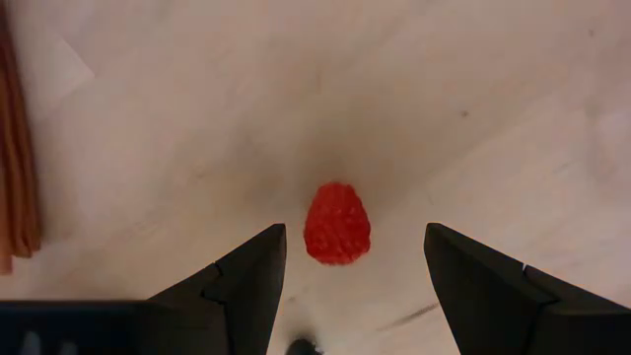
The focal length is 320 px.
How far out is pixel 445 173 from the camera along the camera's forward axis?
136 mm

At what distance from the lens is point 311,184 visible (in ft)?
0.433

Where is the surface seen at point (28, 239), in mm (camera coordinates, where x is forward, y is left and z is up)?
(123, 113, -23)

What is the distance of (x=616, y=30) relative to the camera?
12.6 cm

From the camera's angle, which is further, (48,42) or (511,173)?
(511,173)

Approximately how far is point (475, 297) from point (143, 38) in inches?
5.21

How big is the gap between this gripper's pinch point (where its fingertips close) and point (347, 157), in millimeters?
35

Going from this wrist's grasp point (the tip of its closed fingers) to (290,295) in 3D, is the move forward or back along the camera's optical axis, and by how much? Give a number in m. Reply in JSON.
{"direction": "forward", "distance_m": 0.035}

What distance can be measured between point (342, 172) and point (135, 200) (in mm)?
84

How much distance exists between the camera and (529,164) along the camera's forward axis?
5.44 inches

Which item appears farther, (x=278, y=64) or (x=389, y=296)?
(x=389, y=296)

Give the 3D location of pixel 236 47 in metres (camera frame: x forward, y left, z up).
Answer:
(0.116, 0.030, 0.048)

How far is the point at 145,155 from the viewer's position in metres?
0.123

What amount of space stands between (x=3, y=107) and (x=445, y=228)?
0.152 metres

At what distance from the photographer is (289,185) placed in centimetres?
13.1

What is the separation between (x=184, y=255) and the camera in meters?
0.135

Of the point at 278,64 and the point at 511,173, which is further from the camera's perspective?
the point at 511,173

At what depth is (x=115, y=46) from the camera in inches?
4.41

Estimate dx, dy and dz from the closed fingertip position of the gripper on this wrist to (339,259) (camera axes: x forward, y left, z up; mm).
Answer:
(17, 2, -12)

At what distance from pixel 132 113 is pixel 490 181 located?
148 mm

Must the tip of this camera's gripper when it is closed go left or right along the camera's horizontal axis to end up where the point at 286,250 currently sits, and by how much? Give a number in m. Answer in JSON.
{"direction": "left", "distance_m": 0.024}

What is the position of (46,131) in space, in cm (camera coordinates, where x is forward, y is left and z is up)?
(11.6, 10.0, 1.8)

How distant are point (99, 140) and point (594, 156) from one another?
20.7 cm

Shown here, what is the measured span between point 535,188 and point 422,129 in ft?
0.202

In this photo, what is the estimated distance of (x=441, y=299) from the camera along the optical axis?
0.094 metres
